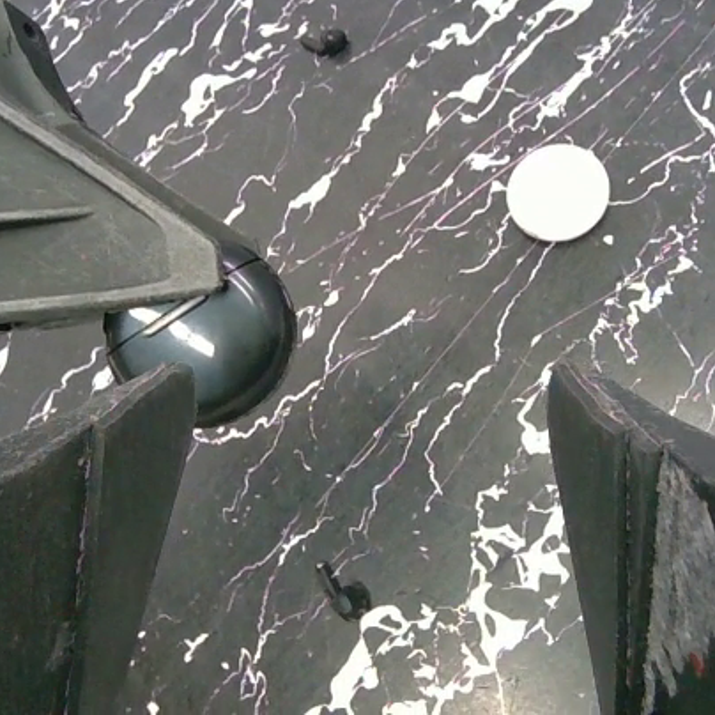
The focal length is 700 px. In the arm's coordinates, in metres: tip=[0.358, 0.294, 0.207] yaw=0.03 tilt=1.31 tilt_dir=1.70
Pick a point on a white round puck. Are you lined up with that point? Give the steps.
White round puck: pixel (558, 192)
Where the gripper would land if lowered vertically: (524, 491)
Gap right in the picture ≈ 0.030 m
Gap up in the picture ≈ 0.138 m
Picture right, in the arm's axes = (cos(yaw), sin(yaw)) = (cos(0.03), sin(0.03)) = (1.000, 0.030)
Picture up, in the arm's axes = (-sin(yaw), cos(yaw)) = (-0.030, 1.000)
Move = gap right · picture right + gap up · picture up = 0.030 · (1.000, 0.030) + 0.138 · (-0.030, 1.000) = (0.026, 0.139) m
Target = tip + move = (0.358, 0.294) + (0.026, 0.139) = (0.384, 0.433) m
Distance to move = √(0.026² + 0.139²) = 0.141 m
Lined up (within 0.02 m)? 0.141 ≥ 0.02, so no
